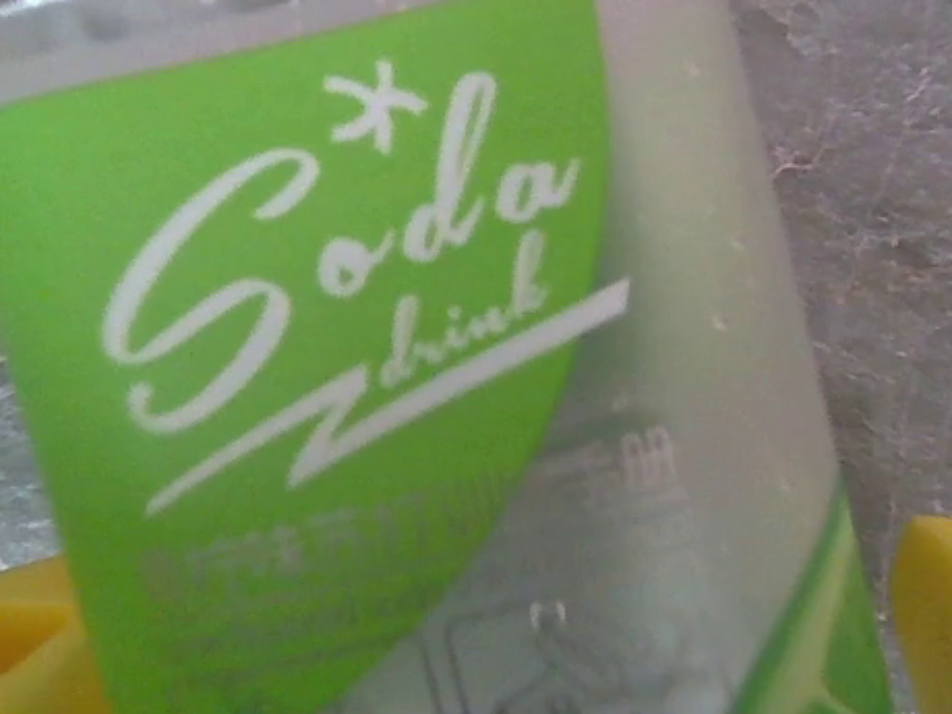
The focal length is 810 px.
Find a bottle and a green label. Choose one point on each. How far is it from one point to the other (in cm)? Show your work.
Bottle: pixel (344, 110), depth: about 4.4 cm
Green label: pixel (288, 272), depth: about 4.4 cm
Gap across the image: about 0.9 cm
Depth gap = 4.4 - 4.4 = 0.0 cm
Straight-line distance = sqrt(gap across the image^2 + depth gap^2) = sqrt(0.9^2 + 0.0^2) = 0.9 cm
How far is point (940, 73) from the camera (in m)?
0.107
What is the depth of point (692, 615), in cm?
4.8
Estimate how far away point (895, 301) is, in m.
0.108
